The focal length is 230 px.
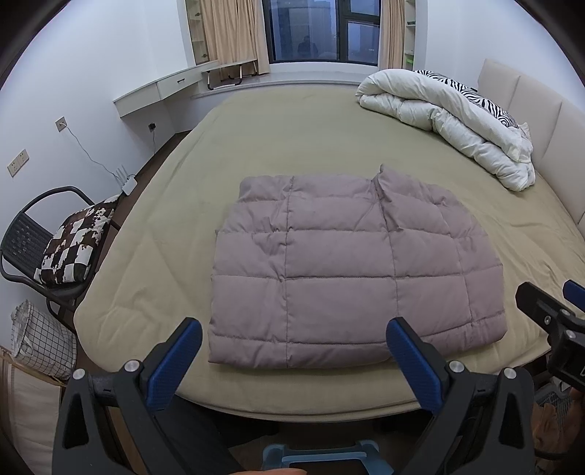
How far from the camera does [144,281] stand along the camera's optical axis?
1.215 ft

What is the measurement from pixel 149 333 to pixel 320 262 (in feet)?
1.00

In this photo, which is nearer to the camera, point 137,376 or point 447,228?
point 137,376

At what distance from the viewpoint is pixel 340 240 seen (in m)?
0.30

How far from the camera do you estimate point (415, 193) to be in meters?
0.35

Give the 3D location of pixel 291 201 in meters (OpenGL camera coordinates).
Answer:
(-0.002, 0.084, -0.360)

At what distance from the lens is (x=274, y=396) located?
255mm

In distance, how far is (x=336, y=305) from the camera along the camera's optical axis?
0.26m

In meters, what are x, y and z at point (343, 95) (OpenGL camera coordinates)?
(0.315, 0.980, -1.125)

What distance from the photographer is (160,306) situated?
33.9 cm

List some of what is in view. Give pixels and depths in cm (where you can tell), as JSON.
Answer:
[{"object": "black chair", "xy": [33, 238]}, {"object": "checked basket", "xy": [40, 340]}, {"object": "olive bed sheet", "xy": [285, 139], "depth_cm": 70.3}, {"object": "padded headboard", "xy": [541, 121]}, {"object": "rolled white duvet", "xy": [450, 117], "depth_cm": 63.5}, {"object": "zebra-print pillow", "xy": [475, 95]}]

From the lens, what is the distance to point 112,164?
4.319ft

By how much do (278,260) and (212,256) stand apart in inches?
6.25

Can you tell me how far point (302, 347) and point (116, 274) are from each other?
0.43 metres

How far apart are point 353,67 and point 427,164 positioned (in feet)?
8.73

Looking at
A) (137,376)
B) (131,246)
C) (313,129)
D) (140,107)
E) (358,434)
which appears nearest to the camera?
(137,376)

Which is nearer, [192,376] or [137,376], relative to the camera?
[137,376]

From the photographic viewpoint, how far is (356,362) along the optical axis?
0.25 metres
